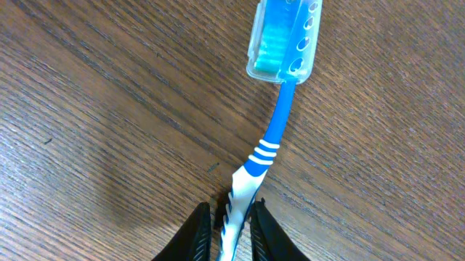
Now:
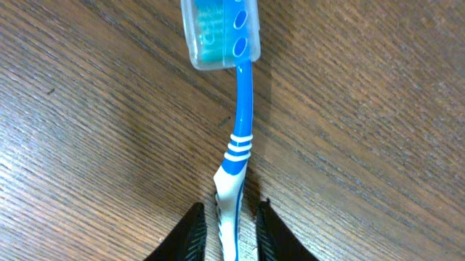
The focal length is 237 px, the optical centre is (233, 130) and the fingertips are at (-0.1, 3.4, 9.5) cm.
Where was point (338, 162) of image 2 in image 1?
[323, 204]
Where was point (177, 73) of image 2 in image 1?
[169, 123]
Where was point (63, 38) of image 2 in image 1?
[64, 92]
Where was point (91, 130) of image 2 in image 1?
[84, 177]
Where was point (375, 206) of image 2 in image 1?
[360, 246]
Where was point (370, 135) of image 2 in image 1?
[351, 177]
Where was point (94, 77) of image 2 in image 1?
[90, 128]
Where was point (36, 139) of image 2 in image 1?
[29, 187]
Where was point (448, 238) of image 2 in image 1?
out of view
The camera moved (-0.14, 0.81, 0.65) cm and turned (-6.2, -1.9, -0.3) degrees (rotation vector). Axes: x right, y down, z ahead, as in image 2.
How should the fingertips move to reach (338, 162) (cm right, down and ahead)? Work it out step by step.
In image 1: (323, 204)
Lens distortion: small
With the camera's turn undone = (323, 204) rotated by (6.2, 1.9, 0.3) degrees = (329, 178)
Shift in y = 178 - 162 = 16 px
Pixels from centre = 178 - 130 = 48 px
Depth = (focal length · move down - pixels from centre · move ahead) / shift = (237 · 0.81 - 48 · 0.65) / 16 = (191.97 - 31.2) / 16 = 160.77 / 16 = 10.0 cm
Right of the camera = (x - centre x) · depth / focal length = (338 - 233) · 10.0 / 237 = 4.4 cm
Down from the camera = (y - centre y) · depth / focal length = (162 - 130) · 10.0 / 237 = 1.4 cm
From the fingertips = (right, down, depth) - fingertips = (4.4, 1.4, 10.0) - (-0.1, 3.4, 9.5) = (4.5, -2.0, 0.5) cm
If I closed now, would that point be between the fingertips? maybe
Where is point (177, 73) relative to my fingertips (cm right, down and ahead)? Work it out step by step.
In image 1: (169, 123)
Lens distortion: small
With the camera's turn undone = (169, 123) rotated by (6.2, 1.9, 0.3) degrees = (177, 97)
Shift in y = 97 - 73 = 24 px
Pixels from centre = 97 - 130 = -33 px
Depth = (focal length · move down - pixels from centre · move ahead) / shift = (237 · 0.81 - (-33) · 0.65) / 24 = (191.97 - (-21.45)) / 24 = 213.42 / 24 = 8.9 cm
Right of the camera = (x - centre x) · depth / focal length = (177 - 233) · 8.9 / 237 = -2.1 cm
Down from the camera = (y - centre y) · depth / focal length = (73 - 130) · 8.9 / 237 = -2.1 cm
From the fingertips = (right, down, depth) - fingertips = (-2.1, -2.1, 8.9) - (-0.1, 3.4, 9.5) = (-2.0, -5.5, -0.6) cm
If I closed now, would that point be between the fingertips? no
